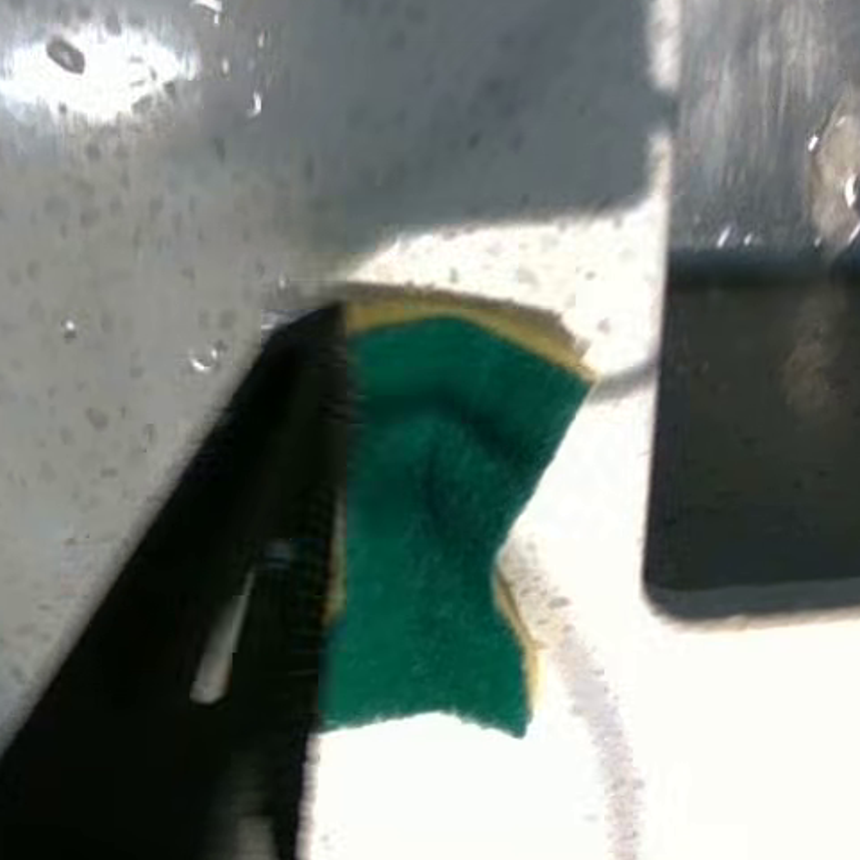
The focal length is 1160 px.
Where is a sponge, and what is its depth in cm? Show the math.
Pixel: (467, 365)
Endpoints: (445, 712), (472, 300)
Apparent size = √((472 - 445)² + (712 - 300)²) = 413 px
Physical size ≈ 8.6 cm
Distance from the camera = focal length · physical size / apparent size = 1160 · 8.6 / 413 = 24.2 cm
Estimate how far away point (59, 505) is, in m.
0.233
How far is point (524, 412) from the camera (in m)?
0.226
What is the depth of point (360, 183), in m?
0.213
